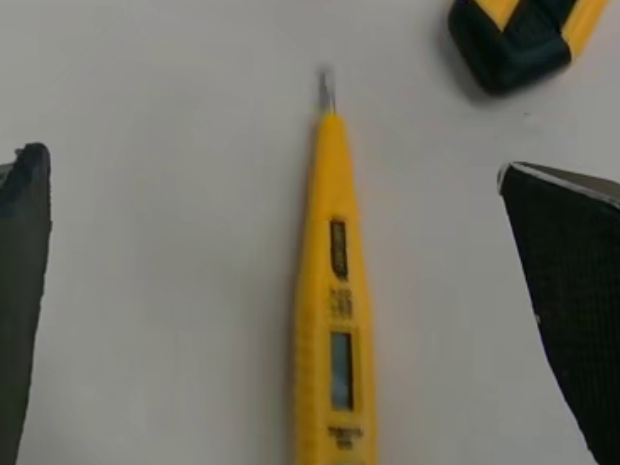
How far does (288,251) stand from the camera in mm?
162

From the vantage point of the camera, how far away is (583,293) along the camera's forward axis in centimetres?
8.0

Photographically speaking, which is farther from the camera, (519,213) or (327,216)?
(327,216)

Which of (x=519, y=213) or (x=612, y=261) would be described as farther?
(x=519, y=213)

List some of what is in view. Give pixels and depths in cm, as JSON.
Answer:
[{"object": "tester pen", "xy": [332, 346], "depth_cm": 14.8}]

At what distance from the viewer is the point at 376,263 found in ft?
0.52

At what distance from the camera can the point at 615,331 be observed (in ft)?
0.24

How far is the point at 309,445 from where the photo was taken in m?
0.14

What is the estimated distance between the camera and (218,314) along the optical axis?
0.16 m

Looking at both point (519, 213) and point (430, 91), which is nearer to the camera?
point (519, 213)

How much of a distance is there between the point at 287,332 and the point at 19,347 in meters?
0.08

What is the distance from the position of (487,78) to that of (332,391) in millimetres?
91

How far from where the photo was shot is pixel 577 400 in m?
0.08

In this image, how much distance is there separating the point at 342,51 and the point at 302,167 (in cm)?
3.8

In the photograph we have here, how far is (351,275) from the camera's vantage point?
0.16 metres

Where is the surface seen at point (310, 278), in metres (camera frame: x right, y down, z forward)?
(0.000, 0.011, 0.155)

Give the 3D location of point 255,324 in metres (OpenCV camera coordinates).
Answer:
(-0.013, 0.021, 0.156)

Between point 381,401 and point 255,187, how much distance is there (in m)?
0.06
